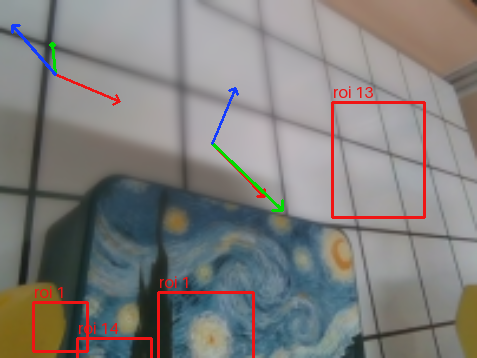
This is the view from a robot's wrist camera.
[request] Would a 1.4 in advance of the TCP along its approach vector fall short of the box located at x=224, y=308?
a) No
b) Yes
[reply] b
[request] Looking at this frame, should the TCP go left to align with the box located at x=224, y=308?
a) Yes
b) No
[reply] a
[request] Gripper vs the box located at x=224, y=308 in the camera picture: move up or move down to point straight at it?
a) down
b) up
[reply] a
